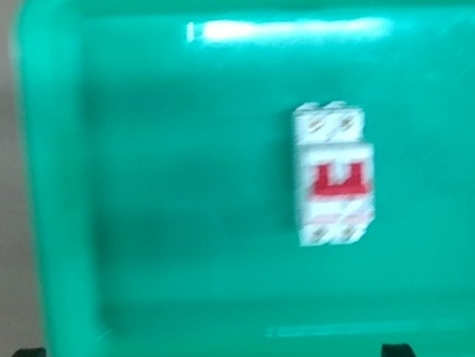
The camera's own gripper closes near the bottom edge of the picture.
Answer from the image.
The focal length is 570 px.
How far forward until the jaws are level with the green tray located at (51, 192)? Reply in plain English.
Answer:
Ignoring sideways offset, the green tray located at (51, 192) is ahead of the fingertips along the gripper's pointing direction by 19.1 centimetres.
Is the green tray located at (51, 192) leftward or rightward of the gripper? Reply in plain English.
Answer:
With respect to the fingers, the green tray located at (51, 192) is located on the left.
